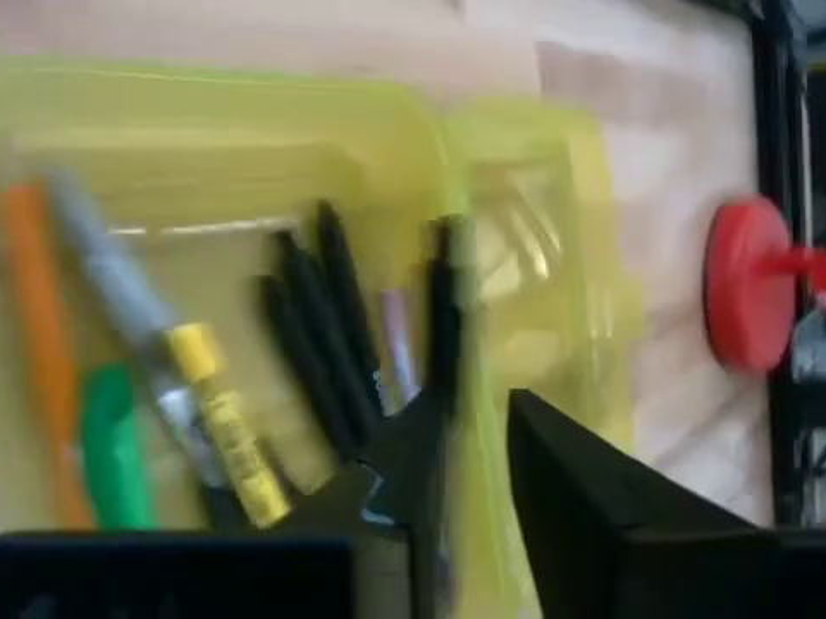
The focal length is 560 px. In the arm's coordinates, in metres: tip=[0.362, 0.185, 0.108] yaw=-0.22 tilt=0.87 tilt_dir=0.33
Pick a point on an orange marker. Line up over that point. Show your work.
Orange marker: pixel (35, 336)
Spot straight below the gripper: (248, 391)
Gap right in the image ≈ -0.057 m
Gap up in the image ≈ 0.016 m
Image right, in the arm's axes = (cos(yaw), sin(yaw)) = (cos(-0.22), sin(-0.22)) = (0.976, -0.218)
Image up, in the arm's axes = (-sin(yaw), cos(yaw)) = (0.218, 0.976)
Move = gap right * image right + gap up * image up = -0.057 * (0.976, -0.218) + 0.016 * (0.218, 0.976) = (-0.052, 0.028) m
Goal = tip + move = (0.362, 0.185) + (-0.052, 0.028) = (0.310, 0.213) m
Length of the move = sqrt((-0.052)^2 + 0.028^2) = 0.059 m
Already lined up (within 0.02 m)? 0.059 >= 0.02, so no
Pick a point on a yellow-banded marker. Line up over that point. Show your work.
Yellow-banded marker: pixel (215, 413)
Spot straight below the gripper: (248, 391)
Gap right in the image ≈ -0.016 m
Gap up in the image ≈ -0.005 m
Image right, in the arm's axes = (cos(yaw), sin(yaw)) = (cos(-0.22), sin(-0.22)) = (0.976, -0.218)
Image up, in the arm's axes = (-sin(yaw), cos(yaw)) = (0.218, 0.976)
Move = gap right * image right + gap up * image up = -0.016 * (0.976, -0.218) + (-0.005) * (0.218, 0.976) = (-0.017, -0.001) m
Goal = tip + move = (0.362, 0.185) + (-0.017, -0.001) = (0.345, 0.184) m
Length of the move = sqrt((-0.017)^2 + (-0.001)^2) = 0.017 m
Already lined up (within 0.02 m)? 0.017 < 0.02, so yes
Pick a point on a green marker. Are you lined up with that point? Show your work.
Green marker: pixel (112, 456)
Spot straight below the gripper: (248, 391)
Gap right in the image ≈ -0.040 m
Gap up in the image ≈ -0.015 m
Image right, in the arm's axes = (cos(yaw), sin(yaw)) = (cos(-0.22), sin(-0.22)) = (0.976, -0.218)
Image up, in the arm's axes = (-sin(yaw), cos(yaw)) = (0.218, 0.976)
Move = gap right * image right + gap up * image up = -0.040 * (0.976, -0.218) + (-0.015) * (0.218, 0.976) = (-0.042, -0.006) m
Goal = tip + move = (0.362, 0.185) + (-0.042, -0.006) = (0.320, 0.179) m
Length of the move = sqrt((-0.042)^2 + (-0.006)^2) = 0.042 m
Lined up (within 0.02 m)? 0.042 >= 0.02, so no
